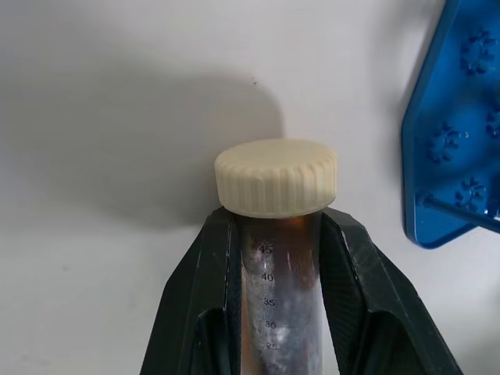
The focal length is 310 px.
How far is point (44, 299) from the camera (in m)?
0.092
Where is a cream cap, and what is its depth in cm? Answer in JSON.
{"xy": [275, 176], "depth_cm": 7.2}
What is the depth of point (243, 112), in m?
0.095
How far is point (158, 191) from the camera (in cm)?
9.3
